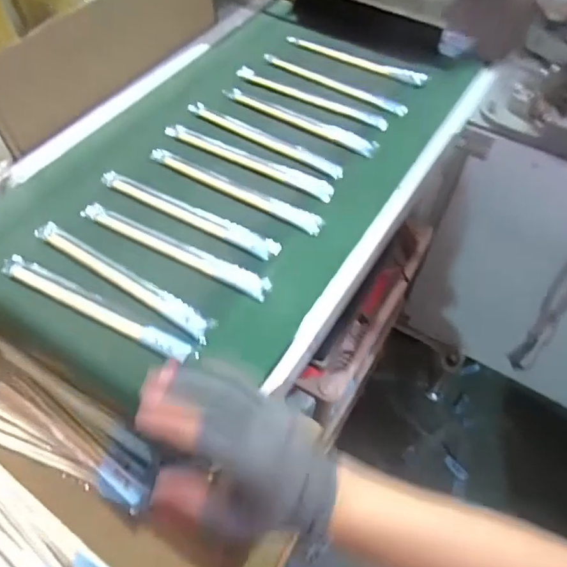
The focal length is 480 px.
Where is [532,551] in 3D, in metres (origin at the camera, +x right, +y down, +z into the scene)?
(0.161, 0.173, 0.311)

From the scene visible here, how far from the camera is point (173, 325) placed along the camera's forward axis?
0.453 meters

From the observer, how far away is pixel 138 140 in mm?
604

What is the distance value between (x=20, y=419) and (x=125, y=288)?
183 millimetres

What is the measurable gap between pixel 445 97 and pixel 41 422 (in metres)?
0.647

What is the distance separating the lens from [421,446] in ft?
3.312

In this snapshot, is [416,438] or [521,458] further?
[521,458]

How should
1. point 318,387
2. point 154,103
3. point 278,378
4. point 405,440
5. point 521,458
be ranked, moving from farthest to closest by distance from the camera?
point 521,458 > point 405,440 > point 154,103 > point 318,387 > point 278,378

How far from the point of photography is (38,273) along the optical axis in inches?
19.05

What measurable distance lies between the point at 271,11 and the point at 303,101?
0.816 feet

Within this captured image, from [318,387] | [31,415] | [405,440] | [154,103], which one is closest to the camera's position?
[31,415]

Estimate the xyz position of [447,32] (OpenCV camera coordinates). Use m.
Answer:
(0.246, -0.377, 0.738)

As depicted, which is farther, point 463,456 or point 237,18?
point 463,456

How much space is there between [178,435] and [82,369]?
20.2 cm

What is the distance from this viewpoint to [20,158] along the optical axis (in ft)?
1.942

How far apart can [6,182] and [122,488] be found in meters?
0.377

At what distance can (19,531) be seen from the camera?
443 millimetres

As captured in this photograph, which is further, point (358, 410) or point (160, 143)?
point (358, 410)

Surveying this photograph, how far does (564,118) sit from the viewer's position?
624 millimetres

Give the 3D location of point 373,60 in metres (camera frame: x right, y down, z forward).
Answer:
(0.137, -0.342, 0.752)

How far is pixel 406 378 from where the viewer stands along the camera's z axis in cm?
105.1

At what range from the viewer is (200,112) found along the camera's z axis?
645mm

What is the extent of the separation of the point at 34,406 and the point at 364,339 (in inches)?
15.96
